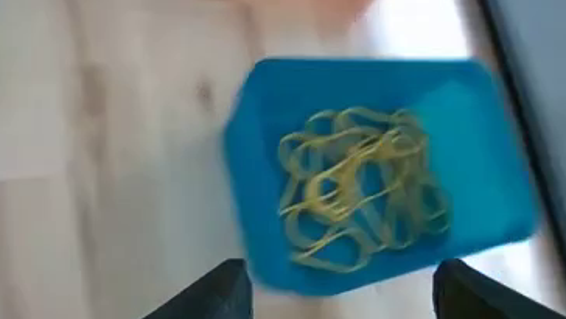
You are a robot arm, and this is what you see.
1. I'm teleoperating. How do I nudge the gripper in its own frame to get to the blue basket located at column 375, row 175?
Right: 40 mm / down: 55 mm / forward: 245 mm.
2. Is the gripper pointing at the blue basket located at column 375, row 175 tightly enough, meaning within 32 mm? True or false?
False.
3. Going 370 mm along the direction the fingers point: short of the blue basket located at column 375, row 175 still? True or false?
False.
